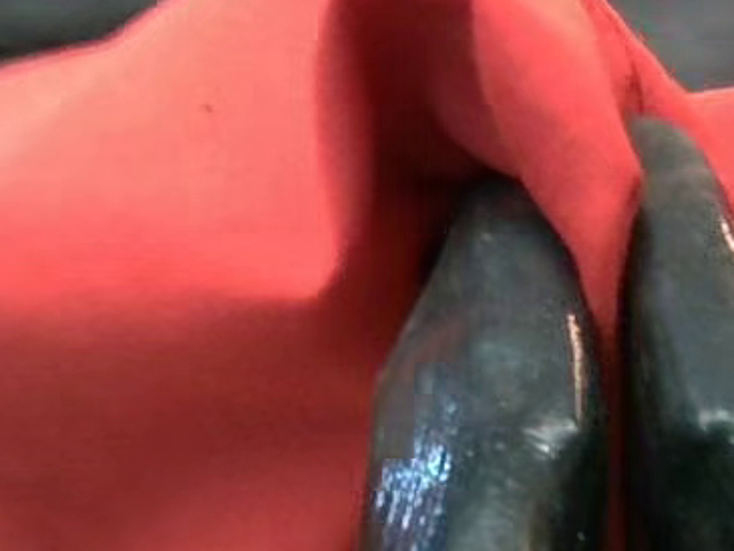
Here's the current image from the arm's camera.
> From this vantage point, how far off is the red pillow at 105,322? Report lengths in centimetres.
7.6 centimetres
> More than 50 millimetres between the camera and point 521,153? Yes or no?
Yes
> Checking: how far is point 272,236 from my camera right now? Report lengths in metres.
0.073 metres
